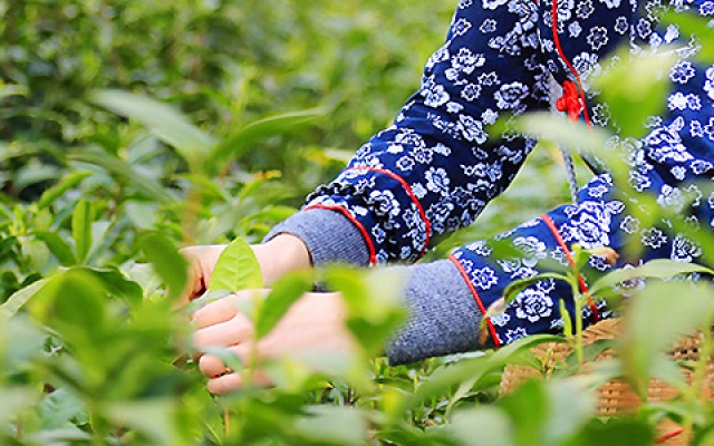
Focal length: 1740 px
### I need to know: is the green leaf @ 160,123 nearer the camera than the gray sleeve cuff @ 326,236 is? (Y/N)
Y.

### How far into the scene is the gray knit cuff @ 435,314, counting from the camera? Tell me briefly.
1.57 m from the camera.

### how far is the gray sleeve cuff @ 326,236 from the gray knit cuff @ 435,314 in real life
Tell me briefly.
I'd say 0.28 m.

